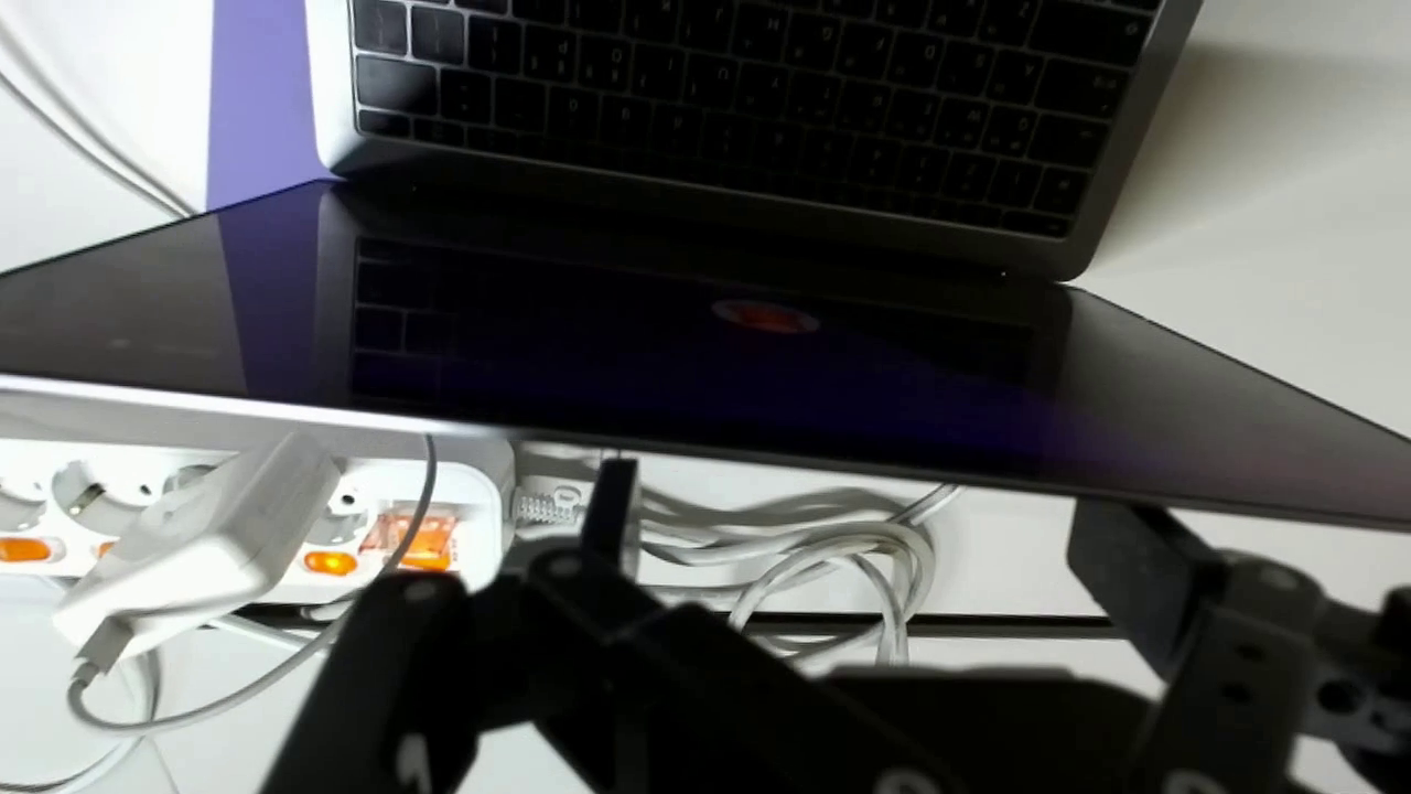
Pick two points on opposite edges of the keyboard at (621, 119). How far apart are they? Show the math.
Real size: about 27.6 cm
Endpoints: (356, 119), (1111, 119)
Size in pixels = 1111 - 356 = 755 px
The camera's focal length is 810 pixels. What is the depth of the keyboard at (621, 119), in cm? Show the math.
Distance from the camera = focal length * real size / size in pixels = 810 * 27.6 / 755 = 29.6 cm
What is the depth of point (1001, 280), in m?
0.315
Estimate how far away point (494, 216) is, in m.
0.278
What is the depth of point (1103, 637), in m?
0.465
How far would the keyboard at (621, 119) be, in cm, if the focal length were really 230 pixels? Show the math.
Distance from the camera = focal length * real size / size in pixels = 230 * 27.6 / 755 = 8.4 cm
